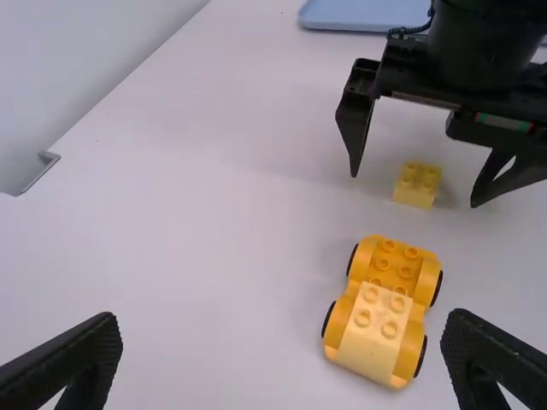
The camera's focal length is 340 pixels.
The z-distance from the camera to the loose yellow block @ [417, 184] is 0.275 meters.
Between the car @ [396, 264] and the lighter yellow block @ [373, 329], the distance is 0.058 meters.
The actual distance between the loose yellow block @ [417, 184] and the surface at [282, 270] is close to 0.132 meters.
Seen from the camera, the lighter yellow block @ [373, 329] lies at a depth of 0.191 meters.
The surface at [76, 103] sits deeper in the scene than the surface at [356, 263], by 0.225 meters.
